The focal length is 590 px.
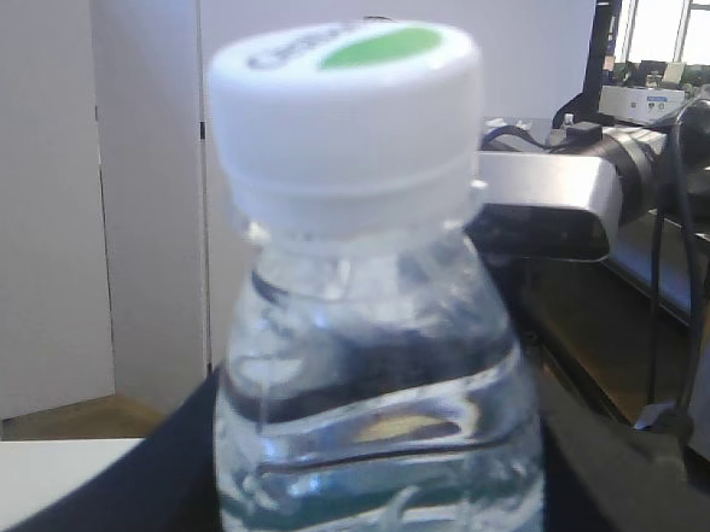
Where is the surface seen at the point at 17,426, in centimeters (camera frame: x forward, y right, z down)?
(176.7, -97.0, 46.1)

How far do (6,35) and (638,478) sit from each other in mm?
1821

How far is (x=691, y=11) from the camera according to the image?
3497 mm

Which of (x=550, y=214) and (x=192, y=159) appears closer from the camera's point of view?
(x=550, y=214)

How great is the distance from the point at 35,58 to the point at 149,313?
0.738 m

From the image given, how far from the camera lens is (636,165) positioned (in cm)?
31.5

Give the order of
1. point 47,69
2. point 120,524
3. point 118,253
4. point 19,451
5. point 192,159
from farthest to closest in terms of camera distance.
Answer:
point 118,253 → point 47,69 → point 192,159 → point 19,451 → point 120,524

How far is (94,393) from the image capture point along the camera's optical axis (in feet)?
6.195

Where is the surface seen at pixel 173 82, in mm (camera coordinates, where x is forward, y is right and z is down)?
(1433, -438, -443)

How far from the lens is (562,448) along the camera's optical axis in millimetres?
85

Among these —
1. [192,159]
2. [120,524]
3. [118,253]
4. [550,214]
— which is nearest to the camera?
[120,524]

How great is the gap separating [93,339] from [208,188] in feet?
2.330

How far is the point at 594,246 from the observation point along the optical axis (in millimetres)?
167

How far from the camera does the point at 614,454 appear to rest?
8.2 centimetres

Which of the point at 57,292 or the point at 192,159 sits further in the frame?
the point at 57,292

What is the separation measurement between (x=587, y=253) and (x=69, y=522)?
14.4cm

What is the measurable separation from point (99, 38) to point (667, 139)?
5.237ft

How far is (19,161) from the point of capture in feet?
5.320

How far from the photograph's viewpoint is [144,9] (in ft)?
4.742

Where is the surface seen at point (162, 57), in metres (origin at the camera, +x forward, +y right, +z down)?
(1.439, -0.466, -0.507)

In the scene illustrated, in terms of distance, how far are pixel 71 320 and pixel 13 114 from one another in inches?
23.88

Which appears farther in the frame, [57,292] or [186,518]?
[57,292]

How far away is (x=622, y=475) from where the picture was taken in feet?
0.252
